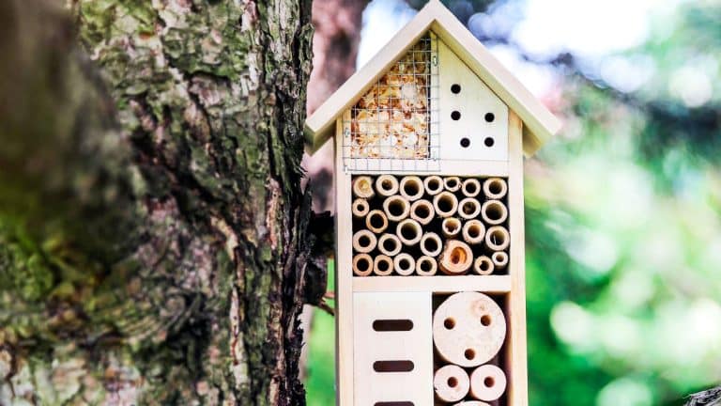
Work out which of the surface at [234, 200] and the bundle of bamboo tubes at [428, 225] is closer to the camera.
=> surface at [234, 200]
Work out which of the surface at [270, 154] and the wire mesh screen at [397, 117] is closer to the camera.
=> surface at [270, 154]
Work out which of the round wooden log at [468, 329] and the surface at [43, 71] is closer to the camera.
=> surface at [43, 71]
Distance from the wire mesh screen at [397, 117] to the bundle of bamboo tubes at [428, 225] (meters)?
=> 0.068
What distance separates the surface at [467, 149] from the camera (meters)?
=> 0.675
